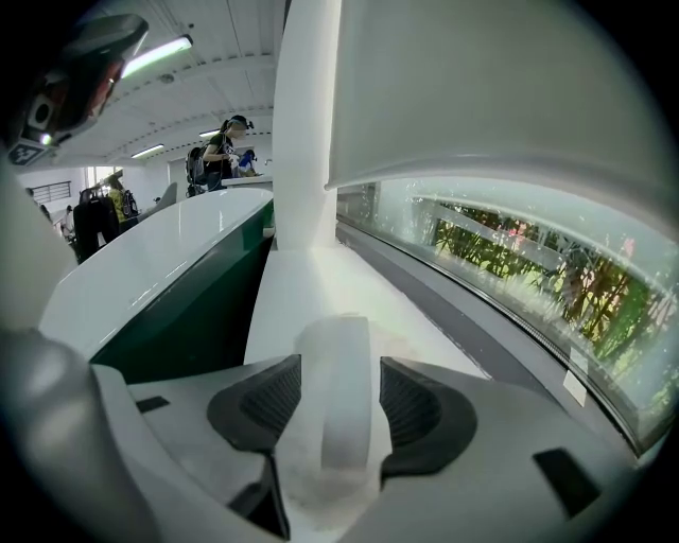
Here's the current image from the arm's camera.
Work out which of the point at x=316, y=296 and the point at x=323, y=127 is closer to the camera.
The point at x=316, y=296
The point at x=223, y=292 is how far from the point at x=299, y=242? Give it in cm.
28.0 centimetres
From where the camera stands, is the point at x=403, y=210 or the point at x=223, y=292 closer?
The point at x=223, y=292
